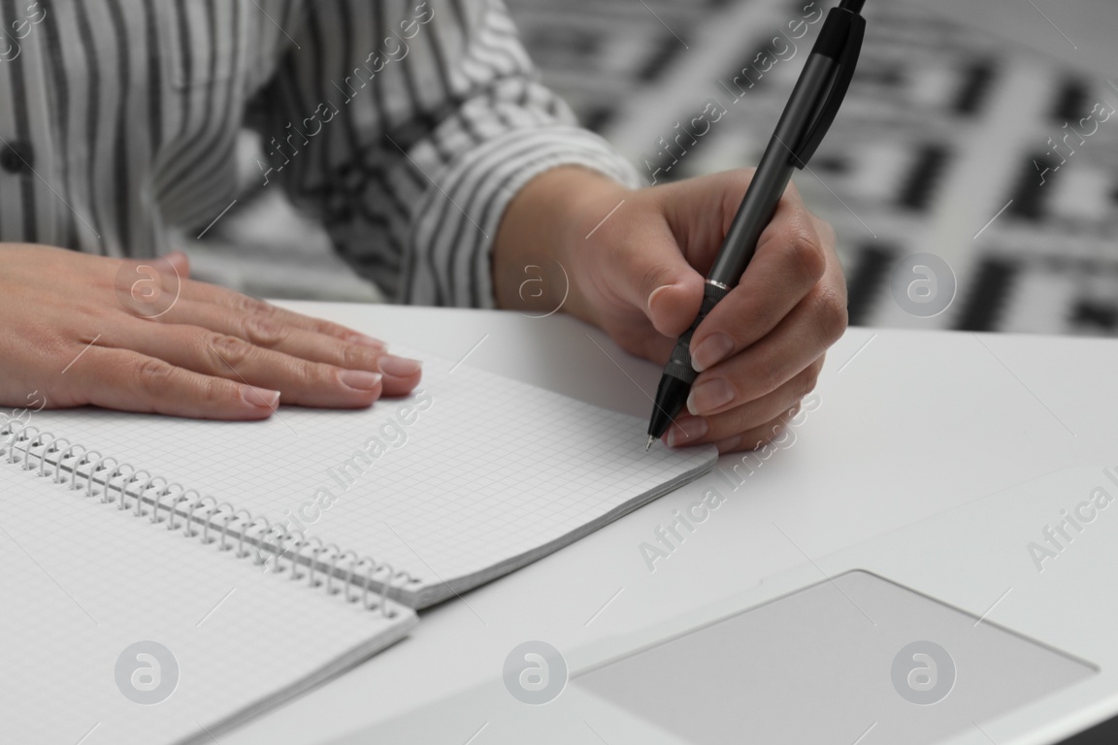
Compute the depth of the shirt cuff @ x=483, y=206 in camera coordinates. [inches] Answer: Looks like 29.3 in.
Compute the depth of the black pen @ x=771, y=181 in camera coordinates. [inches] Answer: Looks like 22.4 in.
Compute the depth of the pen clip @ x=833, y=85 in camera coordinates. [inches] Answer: Looks like 22.6 in.
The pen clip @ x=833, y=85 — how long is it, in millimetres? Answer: Best guess, 44 mm.
